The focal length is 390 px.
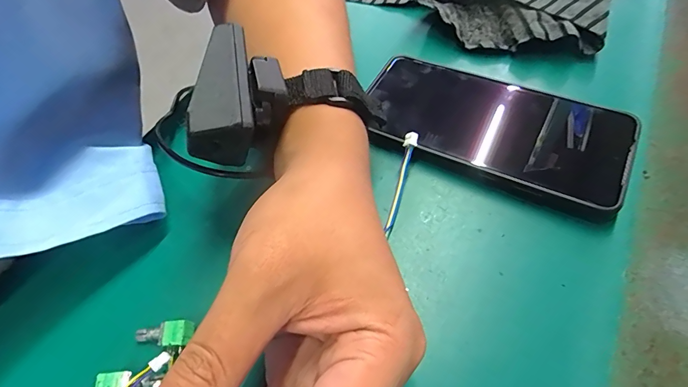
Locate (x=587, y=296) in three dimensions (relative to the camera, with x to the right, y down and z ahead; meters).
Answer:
(0.121, 0.051, 0.194)

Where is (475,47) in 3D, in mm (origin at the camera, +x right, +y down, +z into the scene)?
(100, -112, 298)

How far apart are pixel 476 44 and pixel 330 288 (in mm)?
244

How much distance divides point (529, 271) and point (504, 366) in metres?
0.05

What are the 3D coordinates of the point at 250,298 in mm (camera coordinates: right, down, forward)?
(-30, 34, 126)

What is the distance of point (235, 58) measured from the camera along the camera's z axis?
7.47 inches

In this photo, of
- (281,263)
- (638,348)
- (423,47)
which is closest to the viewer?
(281,263)

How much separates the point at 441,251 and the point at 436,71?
0.14 meters

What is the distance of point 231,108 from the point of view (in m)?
0.18

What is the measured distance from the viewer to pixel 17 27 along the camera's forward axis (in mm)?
167

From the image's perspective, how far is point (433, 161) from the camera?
0.24m

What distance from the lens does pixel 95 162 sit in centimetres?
21.7

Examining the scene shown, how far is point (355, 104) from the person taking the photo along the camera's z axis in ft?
0.66

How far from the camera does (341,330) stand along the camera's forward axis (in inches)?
5.22

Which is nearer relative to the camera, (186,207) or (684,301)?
(684,301)

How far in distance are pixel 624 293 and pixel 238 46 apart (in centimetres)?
22.8

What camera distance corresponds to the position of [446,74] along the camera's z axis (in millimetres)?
275

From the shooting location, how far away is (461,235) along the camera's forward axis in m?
0.22

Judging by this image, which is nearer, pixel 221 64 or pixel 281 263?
pixel 281 263

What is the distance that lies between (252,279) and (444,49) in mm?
261

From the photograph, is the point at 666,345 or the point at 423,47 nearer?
the point at 666,345

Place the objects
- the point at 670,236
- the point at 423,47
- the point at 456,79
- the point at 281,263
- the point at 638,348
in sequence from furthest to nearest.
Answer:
1. the point at 423,47
2. the point at 456,79
3. the point at 670,236
4. the point at 638,348
5. the point at 281,263

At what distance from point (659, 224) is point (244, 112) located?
8.86 inches
